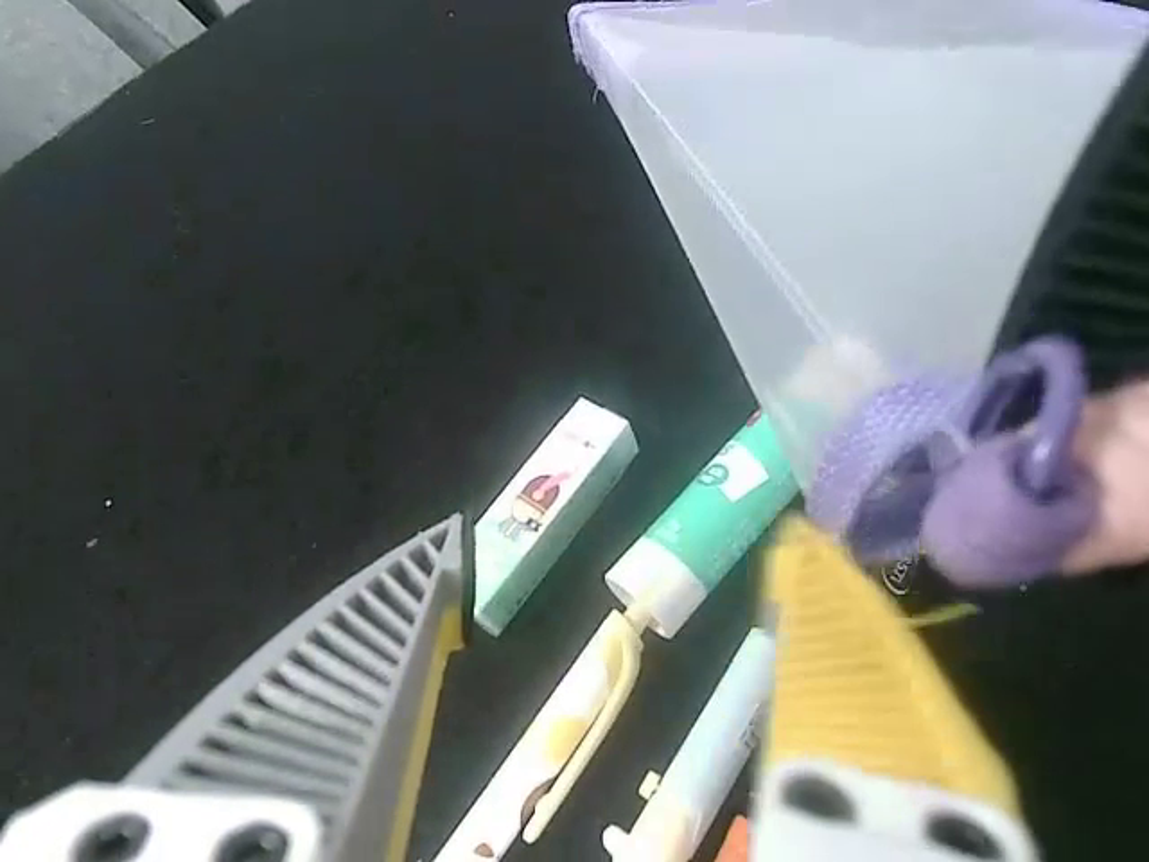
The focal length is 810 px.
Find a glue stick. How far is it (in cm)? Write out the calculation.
Location: (744, 485)
Endpoints: (679, 496), (743, 554)
Apparent span = √((743 - 679)² + (554 - 496)²) = 86 px
True span ≈ 1.9 cm
Depth = focal length × true span / apparent span = 810 × 1.9 / 86 = 17.9 cm
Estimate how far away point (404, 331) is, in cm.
26.9
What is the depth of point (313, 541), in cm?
23.2
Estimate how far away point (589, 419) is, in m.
0.21
